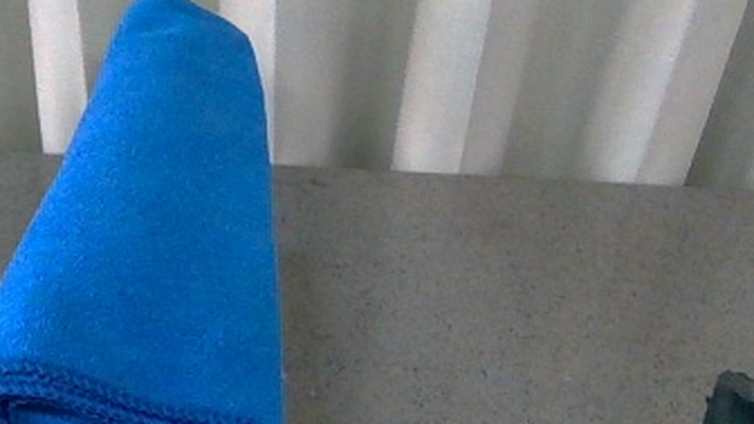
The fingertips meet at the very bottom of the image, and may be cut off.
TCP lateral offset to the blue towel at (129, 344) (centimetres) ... left: 4.9
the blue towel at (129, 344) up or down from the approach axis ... down
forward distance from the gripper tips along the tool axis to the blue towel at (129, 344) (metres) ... 0.161
